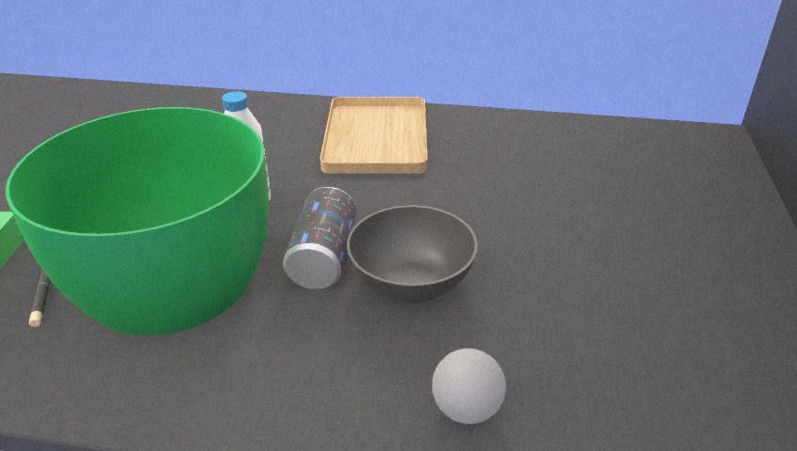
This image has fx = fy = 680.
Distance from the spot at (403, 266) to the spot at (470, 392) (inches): 9.6
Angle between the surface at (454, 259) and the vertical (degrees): 41
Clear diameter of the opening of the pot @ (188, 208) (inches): 9.7
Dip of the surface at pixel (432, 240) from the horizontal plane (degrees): 53
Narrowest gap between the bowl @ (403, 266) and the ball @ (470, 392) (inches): 3.4
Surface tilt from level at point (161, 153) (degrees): 85
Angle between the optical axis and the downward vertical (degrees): 54
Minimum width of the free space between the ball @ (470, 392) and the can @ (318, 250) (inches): 7.0
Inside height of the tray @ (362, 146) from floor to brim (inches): 0.6
